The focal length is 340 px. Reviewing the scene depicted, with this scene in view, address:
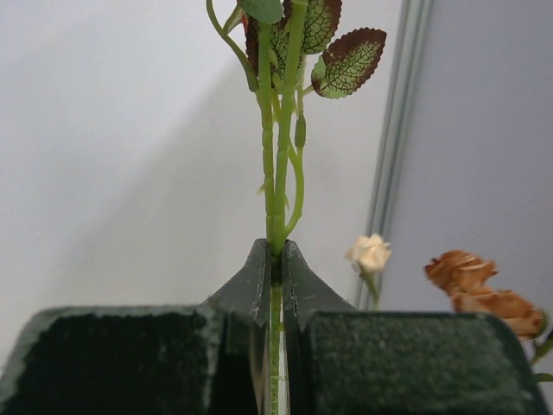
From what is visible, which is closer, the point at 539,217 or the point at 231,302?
the point at 231,302

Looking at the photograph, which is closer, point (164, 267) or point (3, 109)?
point (3, 109)

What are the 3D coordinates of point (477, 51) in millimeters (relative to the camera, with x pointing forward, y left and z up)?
(444, -262, 210)

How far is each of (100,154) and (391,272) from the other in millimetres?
568

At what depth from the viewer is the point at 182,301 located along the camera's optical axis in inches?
26.53

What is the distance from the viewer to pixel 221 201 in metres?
0.61

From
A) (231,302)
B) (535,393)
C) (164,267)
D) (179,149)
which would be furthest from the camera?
(164,267)

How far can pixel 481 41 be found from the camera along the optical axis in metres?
0.43

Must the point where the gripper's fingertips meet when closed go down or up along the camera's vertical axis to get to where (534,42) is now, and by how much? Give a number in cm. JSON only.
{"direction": "up", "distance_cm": 20.2}

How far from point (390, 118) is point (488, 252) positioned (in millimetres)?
287

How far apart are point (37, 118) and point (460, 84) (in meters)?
0.63

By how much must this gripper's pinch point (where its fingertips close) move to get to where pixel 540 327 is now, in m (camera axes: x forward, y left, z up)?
(0.062, -0.165, -0.057)

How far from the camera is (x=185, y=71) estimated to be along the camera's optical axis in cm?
52.1

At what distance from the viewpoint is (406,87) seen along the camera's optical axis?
572mm

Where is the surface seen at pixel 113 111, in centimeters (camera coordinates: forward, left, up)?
(52.8, 26.3, 15.6)

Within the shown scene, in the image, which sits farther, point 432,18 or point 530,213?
point 432,18

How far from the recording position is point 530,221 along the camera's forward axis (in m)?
0.37

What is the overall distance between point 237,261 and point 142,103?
1.072ft

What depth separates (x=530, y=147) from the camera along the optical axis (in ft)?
1.23

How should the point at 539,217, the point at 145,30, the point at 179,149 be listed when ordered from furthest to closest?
the point at 179,149, the point at 145,30, the point at 539,217

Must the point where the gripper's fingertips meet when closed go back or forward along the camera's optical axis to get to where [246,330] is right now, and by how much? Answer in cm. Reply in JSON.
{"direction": "back", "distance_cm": 10.8}

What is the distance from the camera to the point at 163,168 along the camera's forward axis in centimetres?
57.5

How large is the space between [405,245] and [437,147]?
18.7cm

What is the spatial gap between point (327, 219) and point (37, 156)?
508 mm

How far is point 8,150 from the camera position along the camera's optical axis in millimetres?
532

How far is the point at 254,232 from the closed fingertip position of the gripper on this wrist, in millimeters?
496

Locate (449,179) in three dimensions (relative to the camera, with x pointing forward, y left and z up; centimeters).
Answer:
(49.4, -24.9, 4.5)
